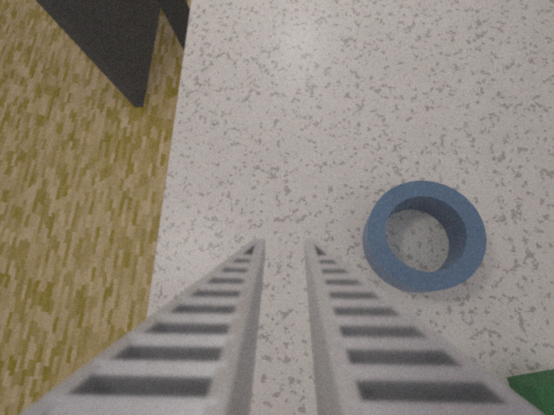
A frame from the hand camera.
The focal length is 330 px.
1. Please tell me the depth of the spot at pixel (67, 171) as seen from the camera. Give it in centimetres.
The z-distance from the camera to the spot at pixel (67, 171) is 151.6 centimetres.
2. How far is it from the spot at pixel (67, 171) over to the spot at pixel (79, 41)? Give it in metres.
The 3D distance between the spot at pixel (67, 171) and the spot at pixel (79, 41) comes to 0.599 metres.
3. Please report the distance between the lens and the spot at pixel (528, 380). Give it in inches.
Relative to the camera, the spot at pixel (528, 380) sits at a depth of 11.7 inches.
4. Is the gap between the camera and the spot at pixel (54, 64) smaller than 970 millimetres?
No.
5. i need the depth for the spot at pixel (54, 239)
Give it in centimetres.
From the lens, the spot at pixel (54, 239) is about 142.3 centimetres away.
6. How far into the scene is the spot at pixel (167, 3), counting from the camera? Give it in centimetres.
Seen from the camera, the spot at pixel (167, 3) lies at a depth of 136.7 centimetres.
